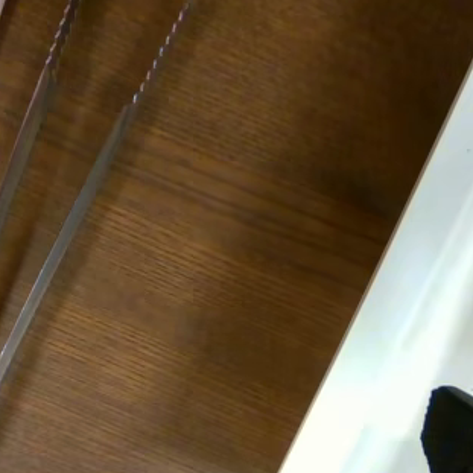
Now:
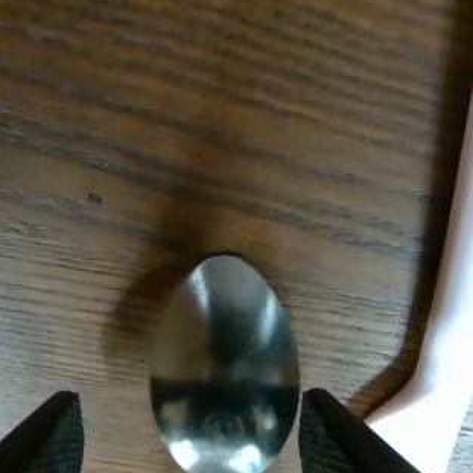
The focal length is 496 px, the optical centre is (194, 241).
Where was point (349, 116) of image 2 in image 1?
out of view
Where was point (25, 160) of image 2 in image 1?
out of view
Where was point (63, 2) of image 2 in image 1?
out of view
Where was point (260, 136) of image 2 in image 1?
out of view
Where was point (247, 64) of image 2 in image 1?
out of view
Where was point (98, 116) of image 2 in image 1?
out of view
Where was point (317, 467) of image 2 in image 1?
on the gripper
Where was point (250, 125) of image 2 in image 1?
out of view
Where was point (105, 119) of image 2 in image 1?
out of view
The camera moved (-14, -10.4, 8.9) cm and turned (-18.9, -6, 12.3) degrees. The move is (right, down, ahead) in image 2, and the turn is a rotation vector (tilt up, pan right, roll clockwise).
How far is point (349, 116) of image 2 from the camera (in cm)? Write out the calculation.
Match in image 1: out of view, so can't triangulate
Depth by eye ≈ 8.0 cm
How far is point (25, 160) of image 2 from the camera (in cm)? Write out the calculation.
Match in image 1: out of view, so can't triangulate
Depth by eye ≈ 8.5 cm
